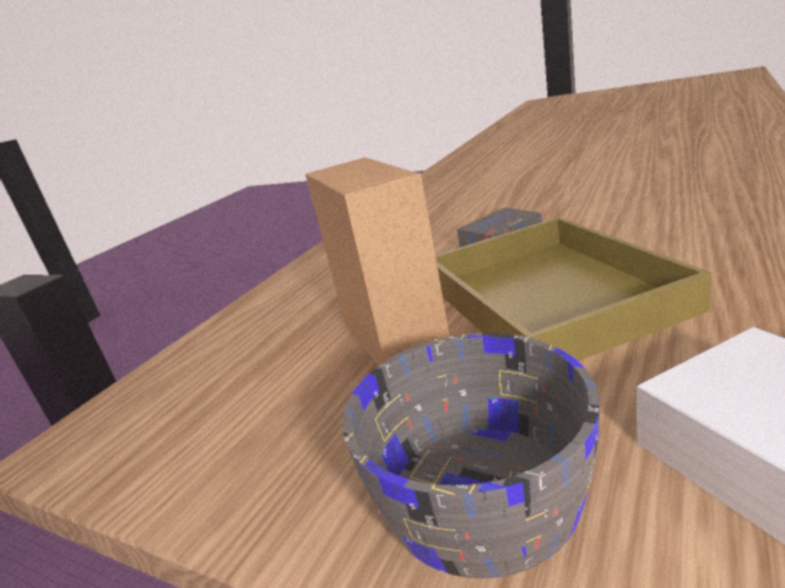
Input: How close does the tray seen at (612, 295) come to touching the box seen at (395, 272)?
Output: 1.5 inches.
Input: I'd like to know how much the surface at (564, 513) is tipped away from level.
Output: 80 degrees.
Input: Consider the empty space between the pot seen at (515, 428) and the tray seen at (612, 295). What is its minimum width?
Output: 2.1 inches.
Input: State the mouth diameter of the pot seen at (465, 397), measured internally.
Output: 4.9 inches.
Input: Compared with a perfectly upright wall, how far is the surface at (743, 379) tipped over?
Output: 90 degrees.
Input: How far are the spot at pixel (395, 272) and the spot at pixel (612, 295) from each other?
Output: 8.3 inches.
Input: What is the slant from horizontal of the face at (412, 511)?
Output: 85 degrees.
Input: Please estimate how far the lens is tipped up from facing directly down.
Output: 66 degrees.
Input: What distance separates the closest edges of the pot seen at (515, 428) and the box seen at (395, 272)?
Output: 3.1 inches.
